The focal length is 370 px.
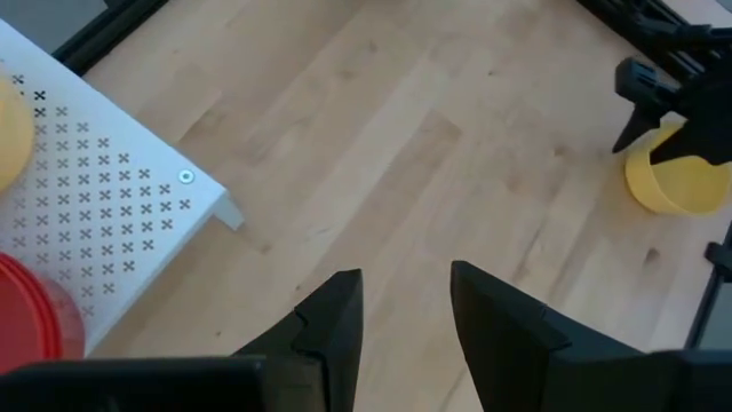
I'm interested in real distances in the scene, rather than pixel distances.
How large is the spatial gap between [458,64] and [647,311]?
0.384 metres

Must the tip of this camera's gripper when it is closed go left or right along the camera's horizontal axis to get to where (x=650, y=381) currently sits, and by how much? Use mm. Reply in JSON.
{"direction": "right", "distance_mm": 20}

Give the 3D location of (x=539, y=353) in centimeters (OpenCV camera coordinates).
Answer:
(2.8, 2.3, 6.0)

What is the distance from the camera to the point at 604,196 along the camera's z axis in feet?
1.538

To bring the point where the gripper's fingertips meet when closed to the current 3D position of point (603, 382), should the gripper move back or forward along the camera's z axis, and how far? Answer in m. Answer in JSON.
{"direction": "back", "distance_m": 0.063}

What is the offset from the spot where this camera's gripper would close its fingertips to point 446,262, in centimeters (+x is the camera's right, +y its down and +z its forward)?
(7.5, 3.9, 29.8)

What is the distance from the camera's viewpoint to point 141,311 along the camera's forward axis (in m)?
0.336

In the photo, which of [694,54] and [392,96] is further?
[694,54]

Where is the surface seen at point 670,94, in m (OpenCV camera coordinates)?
(0.324, -0.124, 0.393)

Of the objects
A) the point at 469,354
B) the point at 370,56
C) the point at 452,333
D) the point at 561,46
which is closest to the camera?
the point at 469,354

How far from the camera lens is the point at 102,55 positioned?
36.8 centimetres

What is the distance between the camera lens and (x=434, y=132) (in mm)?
435

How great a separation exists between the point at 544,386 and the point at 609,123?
1.784 feet

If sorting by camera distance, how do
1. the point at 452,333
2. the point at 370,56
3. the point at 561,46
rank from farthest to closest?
the point at 561,46, the point at 370,56, the point at 452,333

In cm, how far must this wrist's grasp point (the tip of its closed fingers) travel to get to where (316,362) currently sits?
5.7

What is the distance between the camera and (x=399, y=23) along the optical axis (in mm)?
454

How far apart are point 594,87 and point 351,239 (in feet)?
1.297

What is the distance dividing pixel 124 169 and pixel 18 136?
2.04 inches

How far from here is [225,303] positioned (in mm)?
353

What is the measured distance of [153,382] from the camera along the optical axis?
0.117ft

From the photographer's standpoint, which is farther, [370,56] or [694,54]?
[694,54]

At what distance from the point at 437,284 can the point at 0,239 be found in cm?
34.8

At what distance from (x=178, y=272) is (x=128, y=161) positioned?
151mm

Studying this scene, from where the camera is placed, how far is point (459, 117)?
0.446 metres

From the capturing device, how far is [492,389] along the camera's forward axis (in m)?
0.079

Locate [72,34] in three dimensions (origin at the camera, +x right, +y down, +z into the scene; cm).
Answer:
(-28.5, -16.8, 35.2)

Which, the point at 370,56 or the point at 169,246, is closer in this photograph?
the point at 169,246
